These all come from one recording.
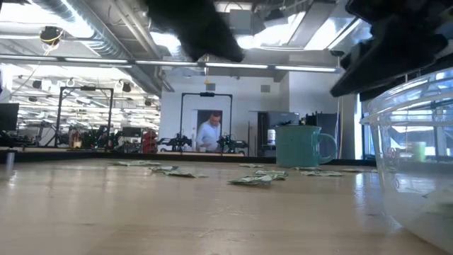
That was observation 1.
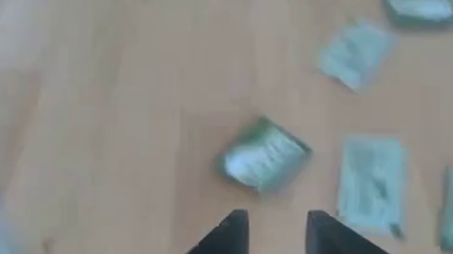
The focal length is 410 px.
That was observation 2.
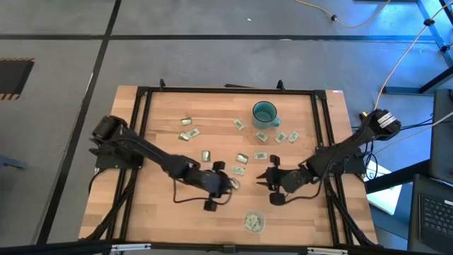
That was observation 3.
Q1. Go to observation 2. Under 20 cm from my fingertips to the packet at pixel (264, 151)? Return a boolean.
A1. True

